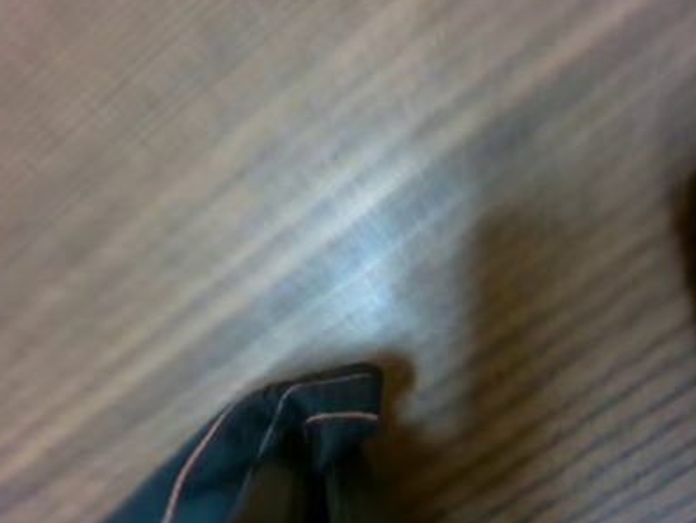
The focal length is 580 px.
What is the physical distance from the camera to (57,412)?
123mm

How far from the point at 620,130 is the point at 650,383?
1.69 inches

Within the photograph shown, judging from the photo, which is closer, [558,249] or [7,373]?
[558,249]

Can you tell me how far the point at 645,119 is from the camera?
0.099m

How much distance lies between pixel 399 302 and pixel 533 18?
0.185ft

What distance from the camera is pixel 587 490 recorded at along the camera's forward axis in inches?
3.95

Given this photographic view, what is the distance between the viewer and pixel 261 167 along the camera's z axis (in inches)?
4.49

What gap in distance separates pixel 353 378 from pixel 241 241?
3.5 centimetres

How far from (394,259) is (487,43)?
0.141 feet

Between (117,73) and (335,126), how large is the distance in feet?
0.167

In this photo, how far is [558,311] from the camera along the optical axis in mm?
102

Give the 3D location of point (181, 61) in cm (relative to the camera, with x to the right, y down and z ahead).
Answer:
(-3.5, -4.2, 11.8)

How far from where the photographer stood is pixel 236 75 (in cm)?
11.5

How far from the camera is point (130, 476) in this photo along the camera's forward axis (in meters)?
0.119

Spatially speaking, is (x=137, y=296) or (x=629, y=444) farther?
(x=137, y=296)

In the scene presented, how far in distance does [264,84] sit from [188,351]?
0.056m

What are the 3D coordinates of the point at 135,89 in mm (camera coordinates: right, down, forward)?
(-46, -37, 120)

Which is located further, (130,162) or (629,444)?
(130,162)

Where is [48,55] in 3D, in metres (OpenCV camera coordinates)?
(-0.068, -0.047, 0.125)

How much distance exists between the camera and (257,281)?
11.4cm

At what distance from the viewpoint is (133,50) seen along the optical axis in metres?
0.121
